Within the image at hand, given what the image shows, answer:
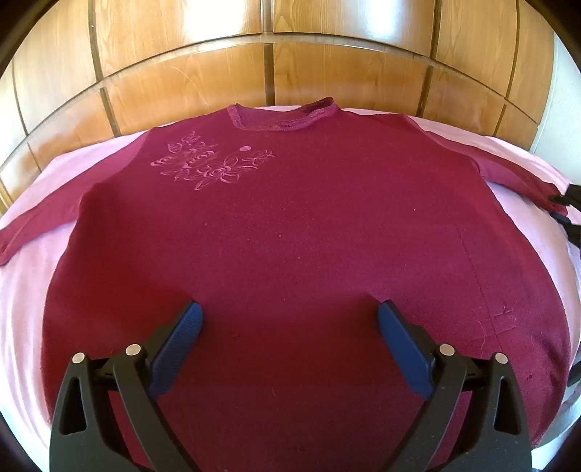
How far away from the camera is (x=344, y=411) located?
0.262 ft

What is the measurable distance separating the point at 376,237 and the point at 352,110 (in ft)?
1.190

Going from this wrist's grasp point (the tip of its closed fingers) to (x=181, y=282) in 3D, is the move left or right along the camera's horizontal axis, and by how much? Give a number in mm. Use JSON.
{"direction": "left", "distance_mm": 64}

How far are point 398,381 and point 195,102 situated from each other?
0.547 meters

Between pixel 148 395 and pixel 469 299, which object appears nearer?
pixel 148 395

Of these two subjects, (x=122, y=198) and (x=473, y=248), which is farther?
(x=122, y=198)

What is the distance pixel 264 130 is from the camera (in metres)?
0.239

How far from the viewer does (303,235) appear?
0.141 meters

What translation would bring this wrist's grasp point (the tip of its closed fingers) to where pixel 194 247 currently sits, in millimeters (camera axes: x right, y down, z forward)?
(-62, -32, 4)

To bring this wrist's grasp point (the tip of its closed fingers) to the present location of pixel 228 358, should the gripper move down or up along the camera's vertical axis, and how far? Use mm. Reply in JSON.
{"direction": "down", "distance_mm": 22}

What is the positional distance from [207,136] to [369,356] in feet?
0.889

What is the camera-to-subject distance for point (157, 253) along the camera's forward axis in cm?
13.1

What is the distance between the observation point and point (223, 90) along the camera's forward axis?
0.377m

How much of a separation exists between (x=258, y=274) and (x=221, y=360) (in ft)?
0.170

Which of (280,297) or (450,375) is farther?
(280,297)

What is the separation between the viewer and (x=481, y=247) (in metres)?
0.134

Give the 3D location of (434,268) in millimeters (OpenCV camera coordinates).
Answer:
(96, 17, 125)

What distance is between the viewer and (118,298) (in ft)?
0.355

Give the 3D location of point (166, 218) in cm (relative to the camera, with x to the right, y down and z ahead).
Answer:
(-9.3, -1.8, 14.9)

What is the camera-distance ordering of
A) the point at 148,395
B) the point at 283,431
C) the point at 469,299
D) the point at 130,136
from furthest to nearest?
the point at 130,136 > the point at 469,299 > the point at 283,431 > the point at 148,395

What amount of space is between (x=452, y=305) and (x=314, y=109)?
0.307m

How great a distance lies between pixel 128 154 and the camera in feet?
0.725

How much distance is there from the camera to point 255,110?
28.8 centimetres

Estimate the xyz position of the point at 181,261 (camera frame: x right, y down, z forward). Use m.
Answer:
(-0.069, 0.012, 0.128)

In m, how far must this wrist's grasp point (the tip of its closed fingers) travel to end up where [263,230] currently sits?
0.047

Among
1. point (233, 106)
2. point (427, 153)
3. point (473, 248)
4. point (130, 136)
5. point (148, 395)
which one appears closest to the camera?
point (148, 395)

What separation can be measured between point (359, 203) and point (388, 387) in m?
0.126
